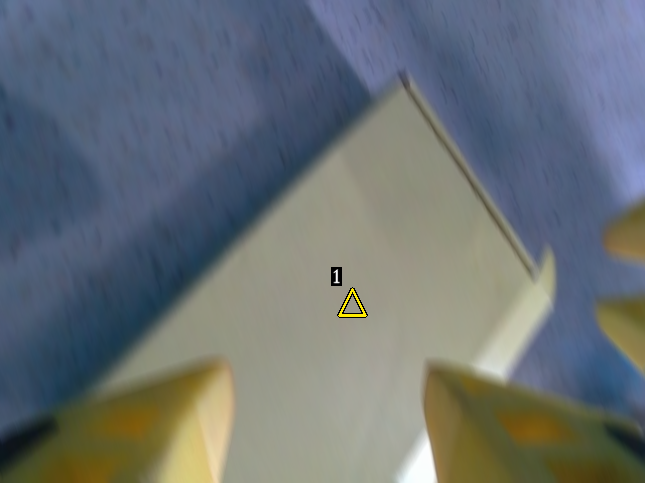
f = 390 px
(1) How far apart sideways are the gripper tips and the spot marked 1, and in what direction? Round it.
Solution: right by 1cm
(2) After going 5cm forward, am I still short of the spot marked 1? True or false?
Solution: true
